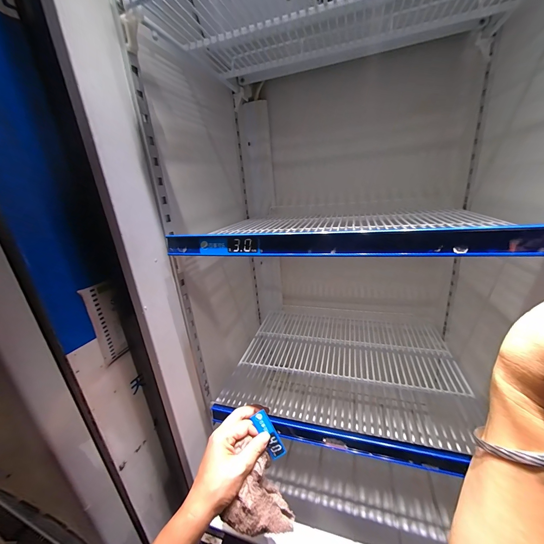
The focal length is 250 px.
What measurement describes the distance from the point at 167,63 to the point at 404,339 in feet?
2.189

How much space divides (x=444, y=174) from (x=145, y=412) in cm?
72.8

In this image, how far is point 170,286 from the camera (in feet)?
1.166

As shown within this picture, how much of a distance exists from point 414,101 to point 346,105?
13.3 cm

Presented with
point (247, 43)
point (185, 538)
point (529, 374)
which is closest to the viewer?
point (529, 374)

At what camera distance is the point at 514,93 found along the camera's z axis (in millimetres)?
336

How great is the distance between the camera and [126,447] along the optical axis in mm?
380

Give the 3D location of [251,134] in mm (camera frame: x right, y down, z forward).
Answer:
(-50, -333, 594)

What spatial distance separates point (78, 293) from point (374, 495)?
62.9 cm

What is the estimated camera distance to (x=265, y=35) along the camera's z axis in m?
0.342

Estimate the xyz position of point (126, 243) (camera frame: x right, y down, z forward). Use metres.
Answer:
(-0.170, -0.033, 0.288)

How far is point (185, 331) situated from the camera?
1.278 ft

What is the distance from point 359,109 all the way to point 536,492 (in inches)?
24.38

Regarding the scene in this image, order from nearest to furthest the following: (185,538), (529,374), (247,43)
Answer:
(529,374), (185,538), (247,43)

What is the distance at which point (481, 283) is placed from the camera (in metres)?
0.404

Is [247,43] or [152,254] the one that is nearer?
[152,254]

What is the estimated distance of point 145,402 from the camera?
0.407 metres

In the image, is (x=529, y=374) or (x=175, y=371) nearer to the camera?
(x=529, y=374)

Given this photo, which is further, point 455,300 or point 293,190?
point 293,190

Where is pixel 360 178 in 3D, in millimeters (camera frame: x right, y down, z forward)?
(204, -217, 570)

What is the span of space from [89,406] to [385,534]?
1.735 feet

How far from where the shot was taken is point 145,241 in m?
0.313

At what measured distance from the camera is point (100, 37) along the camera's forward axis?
0.856 ft
